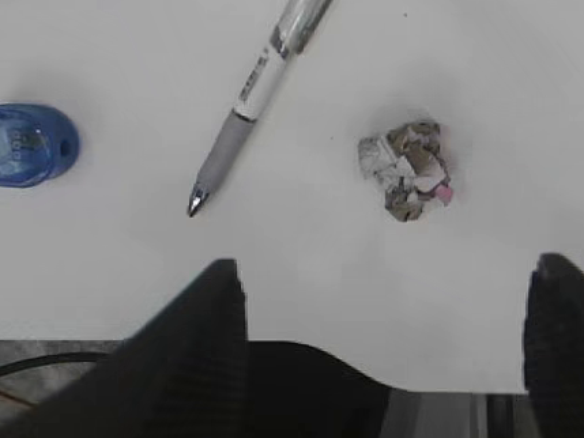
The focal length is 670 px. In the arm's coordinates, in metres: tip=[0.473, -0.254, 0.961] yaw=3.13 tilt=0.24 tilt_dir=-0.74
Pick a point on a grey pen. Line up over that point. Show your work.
Grey pen: pixel (270, 67)
Spot straight below the gripper: (446, 91)
Gap right in the picture ≈ -0.075 m
Gap up in the picture ≈ 0.009 m
Picture right, in the arm's axes = (cos(yaw), sin(yaw)) = (cos(3.13), sin(3.13)) = (-1.000, 0.012)
Picture up, in the arm's axes = (-sin(yaw), cos(yaw)) = (-0.012, -1.000)
Move = gap right * picture right + gap up * picture up = -0.075 * (-1.000, 0.012) + 0.009 * (-0.012, -1.000) = (0.075, -0.010) m
Goal = tip + move = (0.473, -0.254) + (0.075, -0.010) = (0.548, -0.264) m
Distance to move = sqrt(0.075^2 + (-0.010)^2) = 0.076 m
Lined up already (within 0.02 m)? 0.076 >= 0.02, so no
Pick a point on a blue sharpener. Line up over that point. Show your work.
Blue sharpener: pixel (26, 143)
Spot straight below the gripper: (446, 91)
Gap right in the picture ≈ -0.186 m
Gap up in the picture ≈ -0.027 m
Picture right, in the arm's axes = (cos(yaw), sin(yaw)) = (cos(3.13), sin(3.13)) = (-1.000, 0.012)
Picture up, in the arm's axes = (-sin(yaw), cos(yaw)) = (-0.012, -1.000)
Move = gap right * picture right + gap up * picture up = -0.186 * (-1.000, 0.012) + (-0.027) * (-0.012, -1.000) = (0.186, 0.025) m
Goal = tip + move = (0.473, -0.254) + (0.186, 0.025) = (0.659, -0.229) m
Distance to move = sqrt(0.186^2 + 0.025^2) = 0.188 m
Lined up already (within 0.02 m)? 0.188 >= 0.02, so no
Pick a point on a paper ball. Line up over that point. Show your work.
Paper ball: pixel (409, 169)
Spot straight below the gripper: (446, 91)
Gap right in the picture ≈ -0.012 m
Gap up in the picture ≈ -0.026 m
Picture right, in the arm's axes = (cos(yaw), sin(yaw)) = (cos(3.13), sin(3.13)) = (-1.000, 0.012)
Picture up, in the arm's axes = (-sin(yaw), cos(yaw)) = (-0.012, -1.000)
Move = gap right * picture right + gap up * picture up = -0.012 * (-1.000, 0.012) + (-0.026) * (-0.012, -1.000) = (0.012, 0.026) m
Goal = tip + move = (0.473, -0.254) + (0.012, 0.026) = (0.485, -0.228) m
Distance to move = sqrt(0.012^2 + 0.026^2) = 0.029 m
Lined up already (within 0.02 m)? 0.029 >= 0.02, so no
